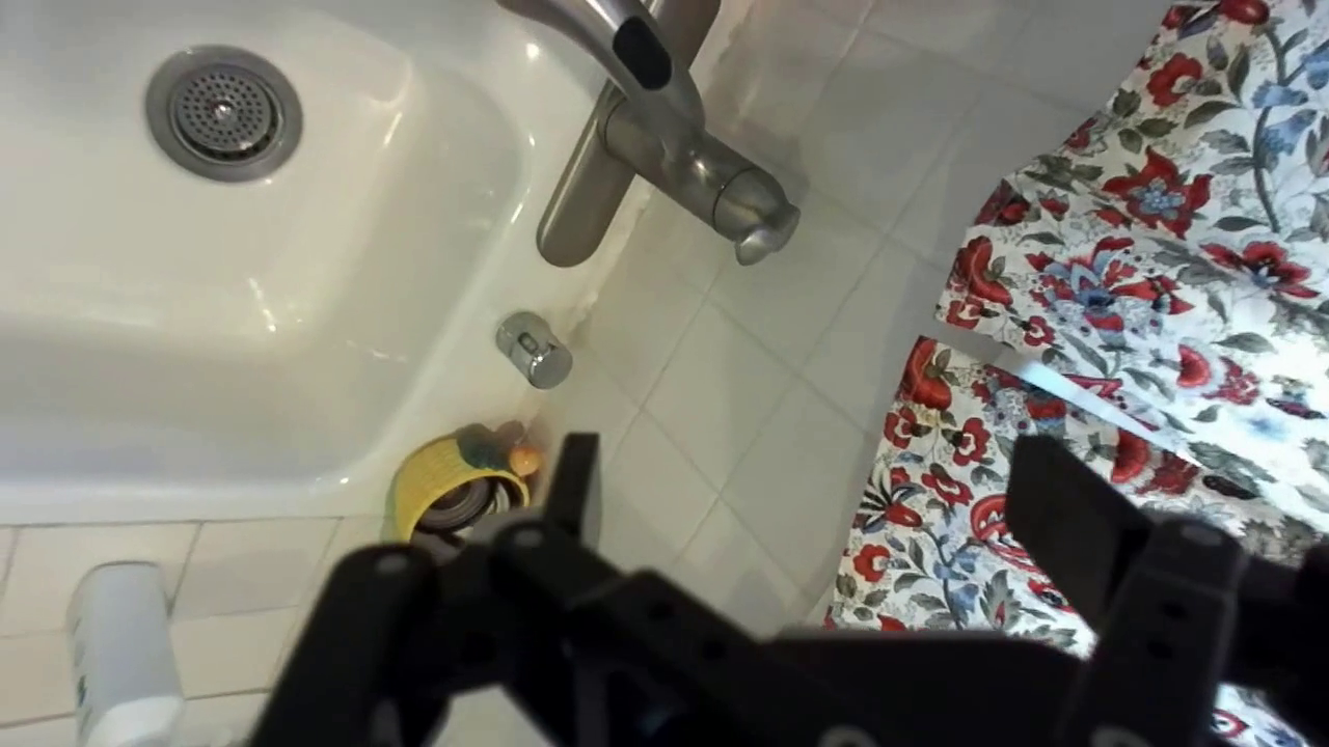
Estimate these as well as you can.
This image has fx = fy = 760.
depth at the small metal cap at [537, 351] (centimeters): 63
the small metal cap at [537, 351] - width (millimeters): 43
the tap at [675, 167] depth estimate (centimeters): 51
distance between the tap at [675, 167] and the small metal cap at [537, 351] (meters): 0.20
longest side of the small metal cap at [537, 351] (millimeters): 76
